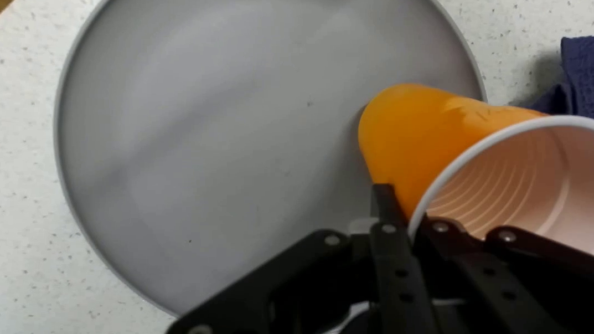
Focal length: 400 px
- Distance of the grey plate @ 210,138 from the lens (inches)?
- It's about 10.2 in away.
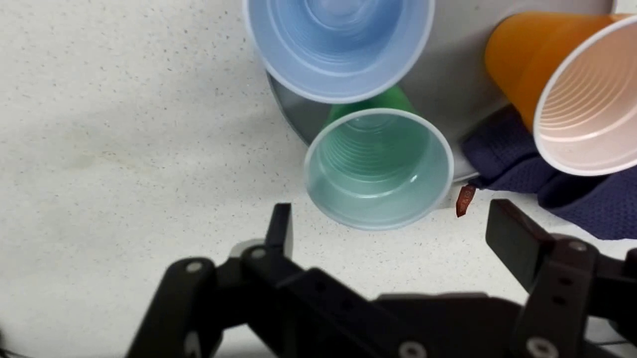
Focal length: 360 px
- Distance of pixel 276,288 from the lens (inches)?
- It's about 3.7 in away.
